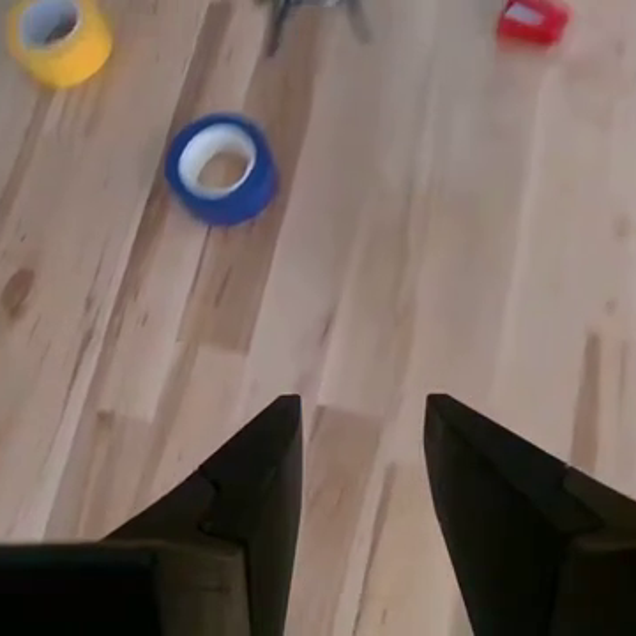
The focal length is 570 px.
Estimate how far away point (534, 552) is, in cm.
6.4
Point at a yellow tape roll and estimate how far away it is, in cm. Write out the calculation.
Position in the image: (60, 41)
Edges: (7, 44), (112, 44)
Size in pixels = 112 - 7 = 105 px
Physical size: about 6.5 cm
Distance = focal length * physical size / size in pixels = 570 * 6.5 / 105 = 35.3 cm
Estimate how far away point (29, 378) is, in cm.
33.9
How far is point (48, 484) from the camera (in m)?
0.323
